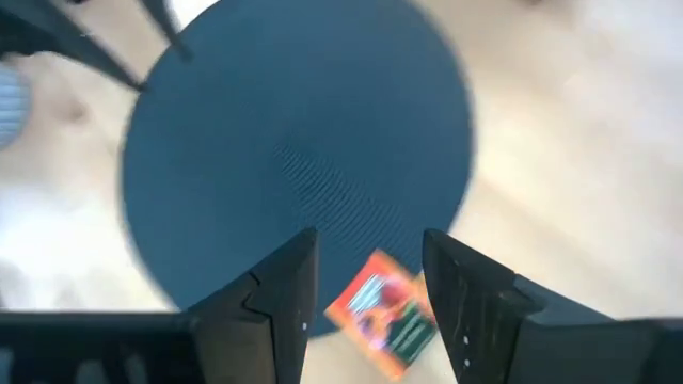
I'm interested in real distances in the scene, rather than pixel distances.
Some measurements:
Operator: Between the point at (332, 223) and the point at (350, 287), how far is it?
Robot: My estimate is 57 mm.
Operator: Between the point at (530, 300) and the point at (229, 139), how far is it?
Robot: My estimate is 340 mm.
Operator: Between the point at (378, 191) and the point at (359, 81), how far is it?
Robot: My estimate is 110 mm.
Operator: What is the range offset of the point at (229, 139) behind the point at (350, 287)?
Robot: Something like 72 mm.
